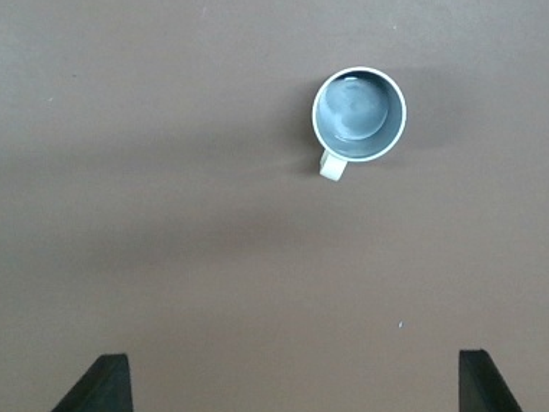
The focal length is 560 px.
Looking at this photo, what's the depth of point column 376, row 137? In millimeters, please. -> Estimated at 570 millimeters.
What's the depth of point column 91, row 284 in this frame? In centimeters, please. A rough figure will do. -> About 66 centimeters from the camera.
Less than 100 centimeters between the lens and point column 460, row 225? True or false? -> true
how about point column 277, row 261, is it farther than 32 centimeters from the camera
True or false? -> true
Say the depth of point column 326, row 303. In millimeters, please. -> 637 millimeters.
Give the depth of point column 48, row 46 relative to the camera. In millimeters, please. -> I'd say 594 millimeters.
